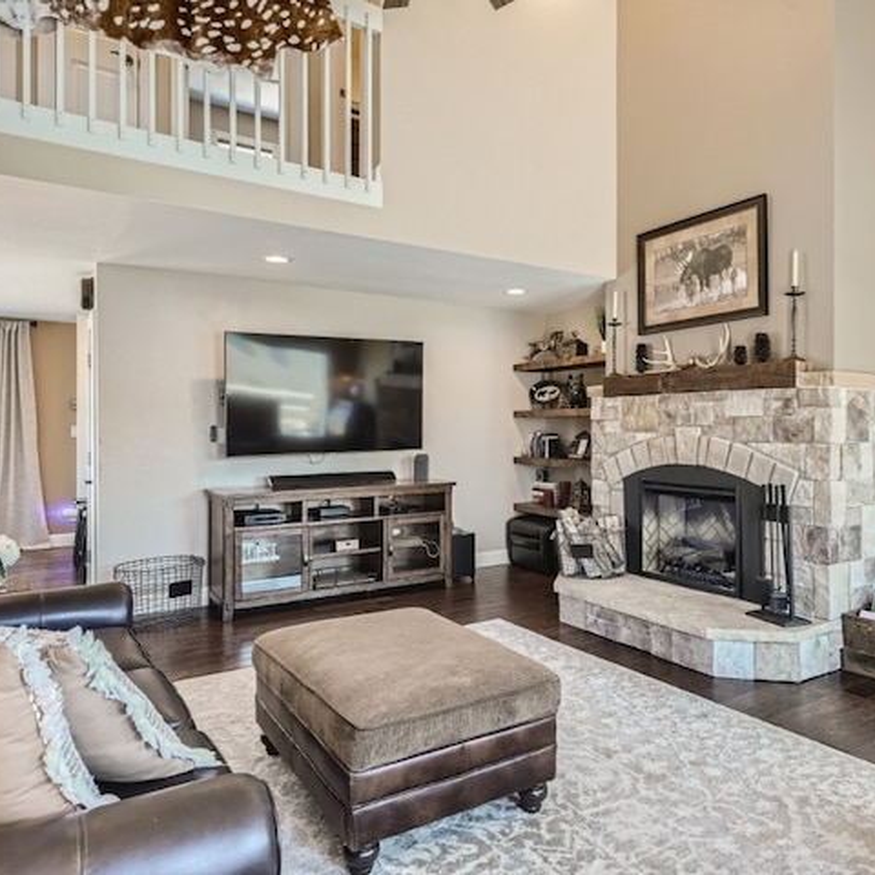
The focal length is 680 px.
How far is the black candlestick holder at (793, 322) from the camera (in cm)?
364.1
